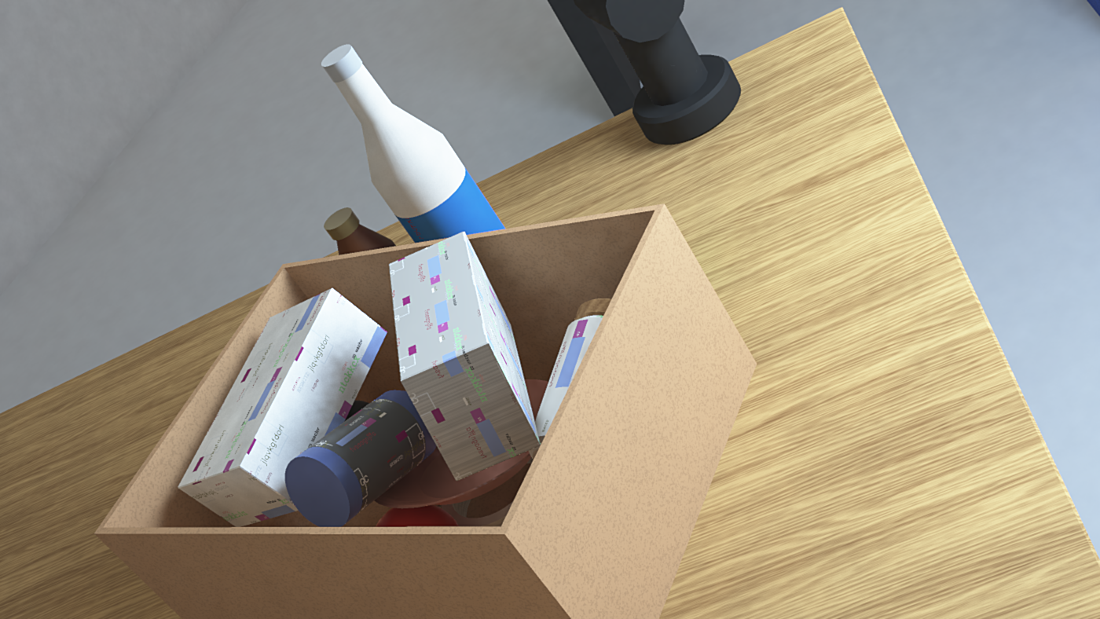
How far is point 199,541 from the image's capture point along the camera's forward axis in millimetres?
1033

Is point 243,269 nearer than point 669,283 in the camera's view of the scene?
No

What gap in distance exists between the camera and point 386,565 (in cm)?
94.9

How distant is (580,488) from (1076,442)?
1.212 metres

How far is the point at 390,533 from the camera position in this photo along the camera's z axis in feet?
3.000

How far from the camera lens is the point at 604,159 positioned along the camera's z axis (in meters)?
1.488

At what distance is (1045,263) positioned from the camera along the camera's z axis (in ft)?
7.229

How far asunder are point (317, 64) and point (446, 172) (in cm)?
328.2

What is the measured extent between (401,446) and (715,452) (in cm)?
23.6

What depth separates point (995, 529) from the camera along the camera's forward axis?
0.903 metres

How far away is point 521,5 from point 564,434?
10.454ft

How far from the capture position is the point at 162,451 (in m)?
1.147

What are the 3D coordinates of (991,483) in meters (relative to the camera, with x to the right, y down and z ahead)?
(0.286, 0.113, 0.930)

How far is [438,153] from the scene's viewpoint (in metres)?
1.247

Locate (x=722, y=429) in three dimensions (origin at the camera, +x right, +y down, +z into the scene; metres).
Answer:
(0.130, 0.090, 1.079)

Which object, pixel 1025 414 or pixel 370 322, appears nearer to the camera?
pixel 1025 414

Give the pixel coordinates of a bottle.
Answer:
[358, 460]

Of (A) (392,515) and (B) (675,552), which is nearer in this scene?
(B) (675,552)
